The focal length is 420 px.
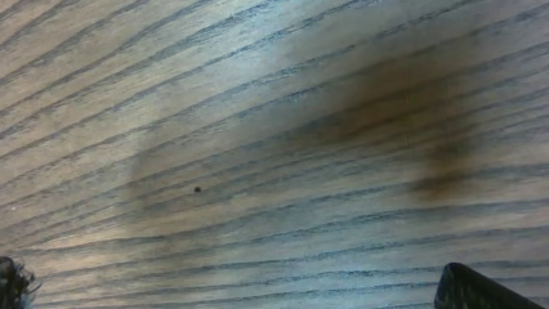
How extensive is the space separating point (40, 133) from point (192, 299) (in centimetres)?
8.0

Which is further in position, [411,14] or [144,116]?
[144,116]

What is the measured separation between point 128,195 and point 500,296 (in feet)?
0.364

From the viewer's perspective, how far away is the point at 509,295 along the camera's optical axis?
8.1 cm

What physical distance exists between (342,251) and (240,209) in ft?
0.113

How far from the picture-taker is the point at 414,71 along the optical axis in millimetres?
117

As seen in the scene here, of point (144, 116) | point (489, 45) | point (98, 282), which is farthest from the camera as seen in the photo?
point (98, 282)

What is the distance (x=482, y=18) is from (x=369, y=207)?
0.060 meters

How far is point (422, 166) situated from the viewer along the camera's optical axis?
0.406 feet

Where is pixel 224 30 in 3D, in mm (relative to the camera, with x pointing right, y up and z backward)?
(-15, 37, -122)

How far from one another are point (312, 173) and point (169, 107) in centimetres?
5.0

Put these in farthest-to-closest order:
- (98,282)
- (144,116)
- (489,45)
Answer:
(98,282), (144,116), (489,45)

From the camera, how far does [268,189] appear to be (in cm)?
13.3

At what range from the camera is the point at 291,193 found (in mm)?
132

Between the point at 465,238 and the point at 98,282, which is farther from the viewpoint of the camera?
the point at 98,282

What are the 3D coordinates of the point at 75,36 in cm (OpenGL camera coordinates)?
(-6.6, 3.9, -13.1)

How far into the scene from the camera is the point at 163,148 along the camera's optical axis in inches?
5.34

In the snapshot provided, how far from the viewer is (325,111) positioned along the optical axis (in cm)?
12.4

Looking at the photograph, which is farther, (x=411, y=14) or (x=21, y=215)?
(x=21, y=215)

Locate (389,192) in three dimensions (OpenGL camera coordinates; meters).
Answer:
(0.033, -0.011, -0.127)

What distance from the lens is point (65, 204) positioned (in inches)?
5.82

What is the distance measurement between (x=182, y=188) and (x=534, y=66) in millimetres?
106

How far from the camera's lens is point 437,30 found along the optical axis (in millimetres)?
113
